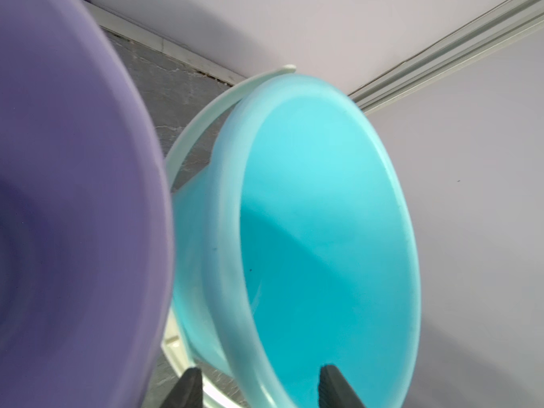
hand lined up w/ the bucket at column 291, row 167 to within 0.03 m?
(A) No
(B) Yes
(A)
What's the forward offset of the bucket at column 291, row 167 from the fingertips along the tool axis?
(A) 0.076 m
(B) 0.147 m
(B)
